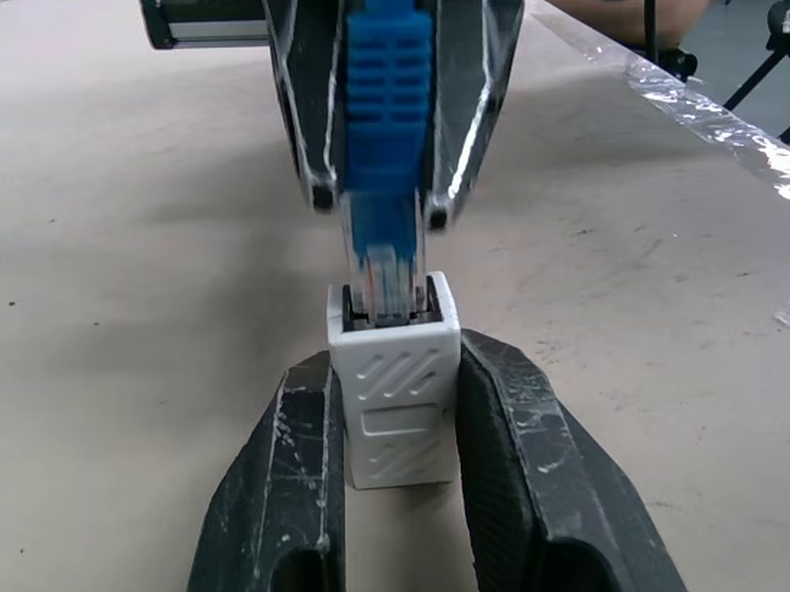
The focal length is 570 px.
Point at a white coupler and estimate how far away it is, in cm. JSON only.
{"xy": [395, 387], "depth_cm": 8.7}
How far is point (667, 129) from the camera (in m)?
0.183
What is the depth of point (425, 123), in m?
0.069
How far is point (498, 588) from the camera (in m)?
0.068
